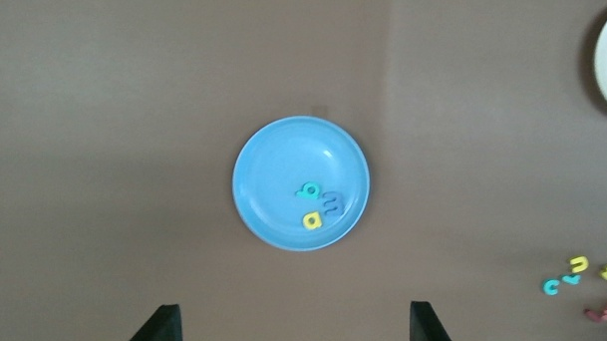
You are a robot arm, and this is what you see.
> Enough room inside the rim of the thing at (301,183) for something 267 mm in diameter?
no
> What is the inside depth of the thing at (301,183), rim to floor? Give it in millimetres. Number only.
18
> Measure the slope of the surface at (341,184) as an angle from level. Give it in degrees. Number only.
6
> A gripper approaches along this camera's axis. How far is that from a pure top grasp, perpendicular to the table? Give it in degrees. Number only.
7
